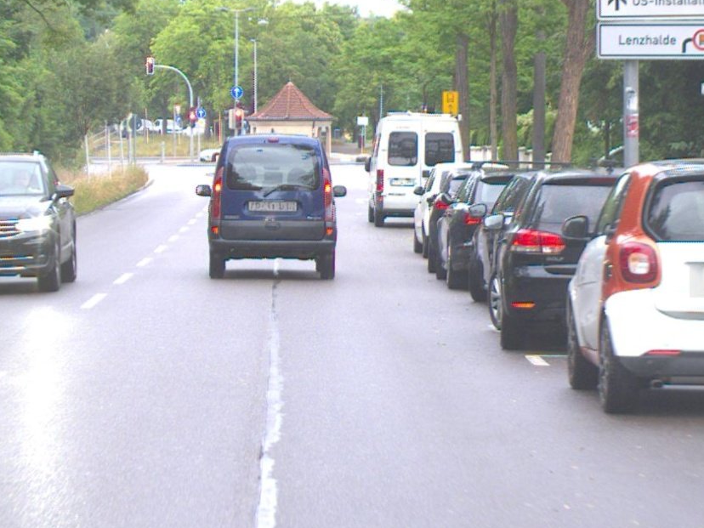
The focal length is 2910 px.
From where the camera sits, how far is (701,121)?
211 ft

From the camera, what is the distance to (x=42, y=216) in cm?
3368

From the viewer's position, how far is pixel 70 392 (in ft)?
60.9

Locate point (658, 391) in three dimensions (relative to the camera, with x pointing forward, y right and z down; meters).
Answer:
(17.42, 1.82, 0.76)

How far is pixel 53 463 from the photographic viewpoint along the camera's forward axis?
14.6 m

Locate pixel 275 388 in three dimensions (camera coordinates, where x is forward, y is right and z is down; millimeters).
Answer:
(18982, -495, 800)

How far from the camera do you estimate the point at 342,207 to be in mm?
36029

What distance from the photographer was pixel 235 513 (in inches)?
489

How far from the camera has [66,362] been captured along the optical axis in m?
21.1

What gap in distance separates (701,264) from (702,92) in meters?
44.3

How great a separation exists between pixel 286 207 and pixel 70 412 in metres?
18.6

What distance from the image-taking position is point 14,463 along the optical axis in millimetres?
14669

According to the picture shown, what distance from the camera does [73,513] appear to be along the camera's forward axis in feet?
40.6

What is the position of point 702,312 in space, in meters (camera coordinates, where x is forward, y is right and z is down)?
(17.39, 2.09, 0.29)
